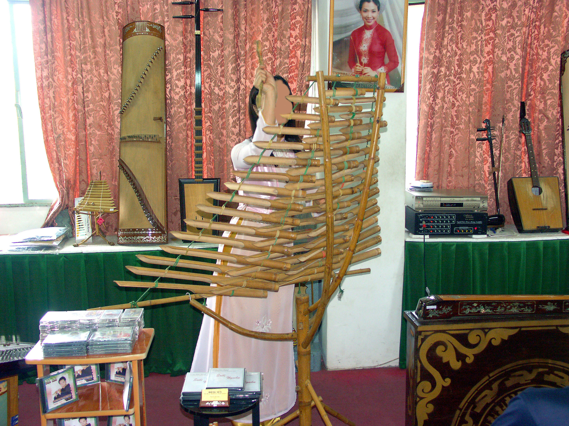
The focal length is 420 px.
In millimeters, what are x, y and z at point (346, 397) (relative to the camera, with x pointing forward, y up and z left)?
(2406, -1067, -360)

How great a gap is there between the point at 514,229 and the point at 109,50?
3.02 m

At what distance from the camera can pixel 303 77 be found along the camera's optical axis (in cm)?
289

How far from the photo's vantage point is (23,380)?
2557 mm

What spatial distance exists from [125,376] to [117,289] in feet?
2.48

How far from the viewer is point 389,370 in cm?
271

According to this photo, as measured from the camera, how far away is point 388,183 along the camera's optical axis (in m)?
2.57

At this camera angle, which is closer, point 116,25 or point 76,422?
point 76,422

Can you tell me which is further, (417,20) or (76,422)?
(417,20)

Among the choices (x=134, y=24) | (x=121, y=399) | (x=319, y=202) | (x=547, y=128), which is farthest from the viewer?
(x=547, y=128)

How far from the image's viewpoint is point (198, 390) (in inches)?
57.0

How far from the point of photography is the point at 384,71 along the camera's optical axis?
2.40m

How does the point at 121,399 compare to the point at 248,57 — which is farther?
the point at 248,57

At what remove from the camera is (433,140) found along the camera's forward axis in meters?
3.02

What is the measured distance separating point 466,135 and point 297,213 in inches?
89.5

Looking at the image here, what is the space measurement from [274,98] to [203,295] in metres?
0.68

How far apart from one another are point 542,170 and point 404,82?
1443mm

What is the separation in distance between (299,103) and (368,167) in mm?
283

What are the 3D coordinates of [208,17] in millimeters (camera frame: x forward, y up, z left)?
(2805, 1318, 511)

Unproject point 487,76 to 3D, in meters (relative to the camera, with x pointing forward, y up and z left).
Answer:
(3.01, 0.99, -1.46)

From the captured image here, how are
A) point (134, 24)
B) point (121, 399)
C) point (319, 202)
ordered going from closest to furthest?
point (319, 202) < point (121, 399) < point (134, 24)

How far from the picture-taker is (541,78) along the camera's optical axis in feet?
9.87

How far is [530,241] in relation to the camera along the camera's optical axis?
2.66 meters
